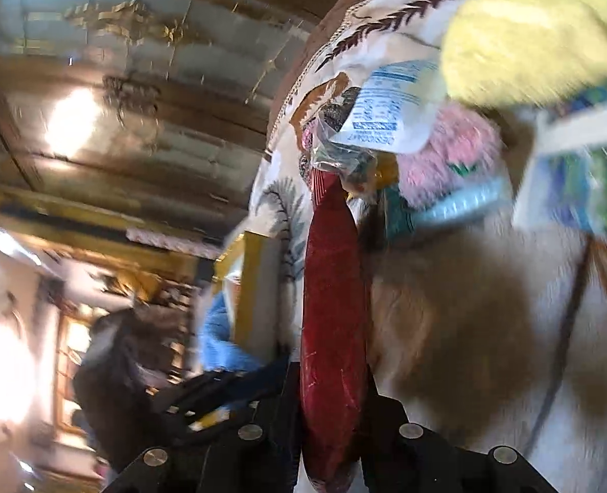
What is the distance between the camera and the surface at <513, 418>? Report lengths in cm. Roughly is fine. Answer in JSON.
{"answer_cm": 9}
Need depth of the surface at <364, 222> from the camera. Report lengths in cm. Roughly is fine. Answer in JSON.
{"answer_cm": 22}
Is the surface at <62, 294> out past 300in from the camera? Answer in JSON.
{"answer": false}
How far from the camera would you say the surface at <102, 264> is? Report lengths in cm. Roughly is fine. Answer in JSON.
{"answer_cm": 271}
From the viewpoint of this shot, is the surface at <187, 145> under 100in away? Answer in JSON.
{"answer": true}
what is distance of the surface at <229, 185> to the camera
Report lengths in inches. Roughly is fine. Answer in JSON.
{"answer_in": 75}
